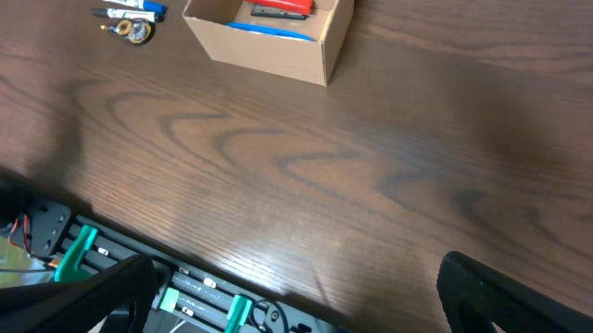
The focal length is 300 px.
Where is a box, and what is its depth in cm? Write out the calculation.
Pixel: (297, 59)
Endpoints: (201, 43), (342, 43)
Apparent size = 342 − 201 = 141 px
Actual size ≈ 19.9 cm
Depth = focal length × actual size ÷ apparent size = 300 × 19.9 ÷ 141 = 42.3 cm
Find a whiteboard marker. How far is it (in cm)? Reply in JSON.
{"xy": [112, 13], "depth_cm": 51.7}
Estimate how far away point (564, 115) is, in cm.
37.5
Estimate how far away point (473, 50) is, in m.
0.417
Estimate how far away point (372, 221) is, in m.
0.374
